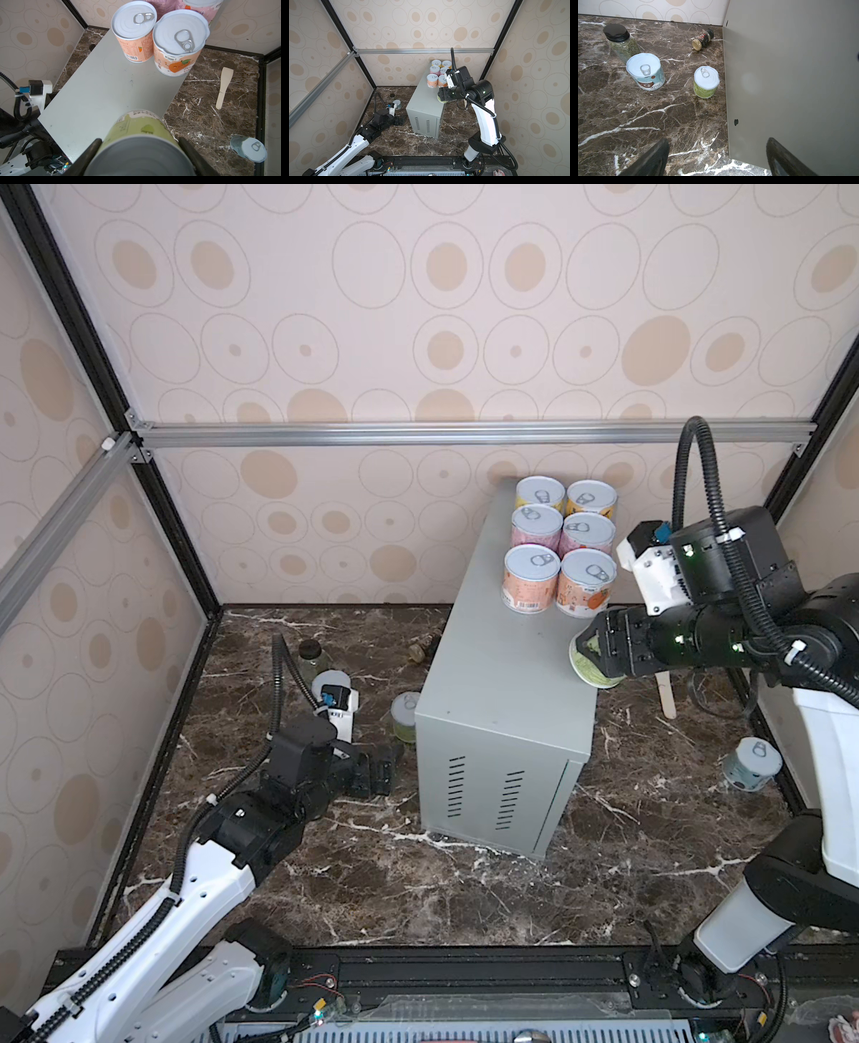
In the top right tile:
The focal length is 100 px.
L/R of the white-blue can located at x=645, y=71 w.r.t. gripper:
Left
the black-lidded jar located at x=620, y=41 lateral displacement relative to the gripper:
Left by 22.1 cm
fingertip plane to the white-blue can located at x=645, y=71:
17.8 cm
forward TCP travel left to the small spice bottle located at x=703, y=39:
36.9 cm
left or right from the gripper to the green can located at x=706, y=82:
Left
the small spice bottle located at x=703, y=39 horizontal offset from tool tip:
Left by 4.8 cm
